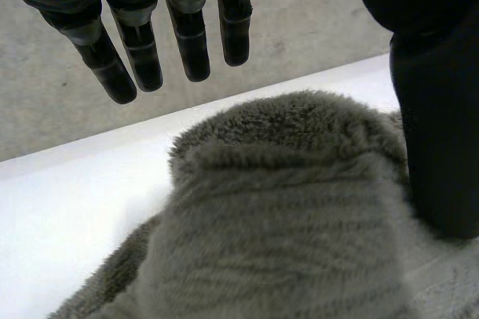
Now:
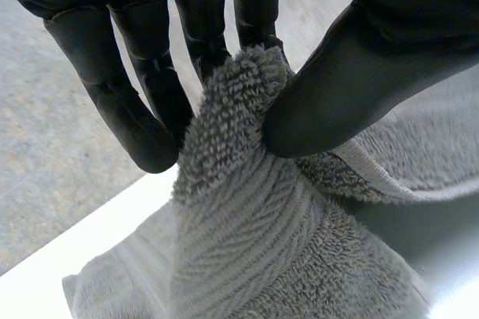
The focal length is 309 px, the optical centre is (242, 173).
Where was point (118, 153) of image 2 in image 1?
[101, 93]
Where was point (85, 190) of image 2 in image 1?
[52, 120]
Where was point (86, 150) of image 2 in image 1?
[66, 79]
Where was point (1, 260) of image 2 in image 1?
out of view
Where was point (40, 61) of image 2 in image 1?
out of view
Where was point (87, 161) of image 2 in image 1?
[63, 91]
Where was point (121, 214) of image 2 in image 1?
[75, 159]
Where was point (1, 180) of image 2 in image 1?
out of view
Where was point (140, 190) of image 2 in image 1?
[107, 141]
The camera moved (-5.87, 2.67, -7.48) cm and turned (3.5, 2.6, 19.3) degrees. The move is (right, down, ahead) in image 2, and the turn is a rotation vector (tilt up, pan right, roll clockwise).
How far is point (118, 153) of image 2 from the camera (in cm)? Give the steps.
Same point in image 1: (101, 93)
Lens distortion: small
Corrected for the turn = (101, 93) rotated by (-3.5, -2.6, -19.3) degrees = (69, 165)
Disparity in x = 69 - 118 = -49 px
Pixels from centre = 69 - 242 = -173 px
Depth = (focal length * move right - pixels from centre * move ahead) / disparity = (309 * (-5.87) - (-173) * (-7.48)) / (-49) = (-1813.83 - 1294.04) / (-49) = -3107.87 / (-49) = 63.4 cm
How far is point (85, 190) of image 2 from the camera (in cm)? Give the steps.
Same point in image 1: (52, 120)
Lens distortion: small
Corrected for the turn = (52, 120) rotated by (-3.5, -2.6, -19.3) degrees = (29, 207)
Disparity in x = 29 - 85 = -56 px
Pixels from centre = 29 - 242 = -213 px
Depth = (focal length * move right - pixels from centre * move ahead) / disparity = (309 * (-5.87) - (-213) * (-7.48)) / (-56) = (-1813.83 - 1593.24) / (-56) = -3407.07 / (-56) = 60.8 cm
